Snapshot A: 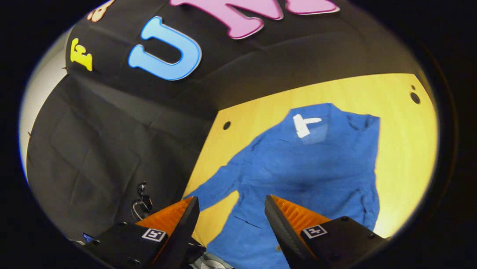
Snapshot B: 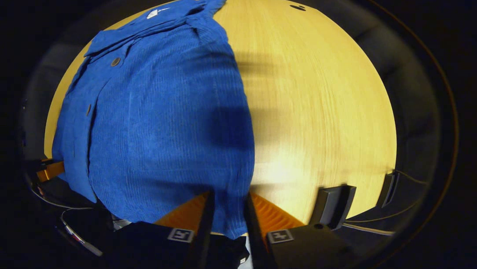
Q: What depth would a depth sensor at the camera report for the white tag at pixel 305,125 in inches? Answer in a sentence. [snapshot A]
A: It's 16.0 inches away.
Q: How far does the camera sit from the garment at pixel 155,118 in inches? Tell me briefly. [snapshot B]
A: Roughly 5.3 inches.
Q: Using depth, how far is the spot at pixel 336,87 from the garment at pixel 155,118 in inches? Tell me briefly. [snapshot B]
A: About 9.7 inches apart.
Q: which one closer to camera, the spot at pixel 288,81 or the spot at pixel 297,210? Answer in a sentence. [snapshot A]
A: The spot at pixel 297,210 is in front.
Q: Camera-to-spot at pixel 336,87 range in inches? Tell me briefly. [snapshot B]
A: Somewhere near 6.4 inches.
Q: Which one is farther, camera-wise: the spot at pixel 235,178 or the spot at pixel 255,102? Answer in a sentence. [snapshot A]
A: My answer is the spot at pixel 255,102.
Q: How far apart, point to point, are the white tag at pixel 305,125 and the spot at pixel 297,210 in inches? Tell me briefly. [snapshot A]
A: About 14.1 inches apart.
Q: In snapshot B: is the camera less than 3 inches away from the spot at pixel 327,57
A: No.
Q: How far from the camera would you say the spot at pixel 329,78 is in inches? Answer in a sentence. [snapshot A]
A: The camera is 15.6 inches from the spot at pixel 329,78.
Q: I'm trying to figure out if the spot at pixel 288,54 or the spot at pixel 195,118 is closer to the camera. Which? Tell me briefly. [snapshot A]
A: Going with the spot at pixel 288,54.
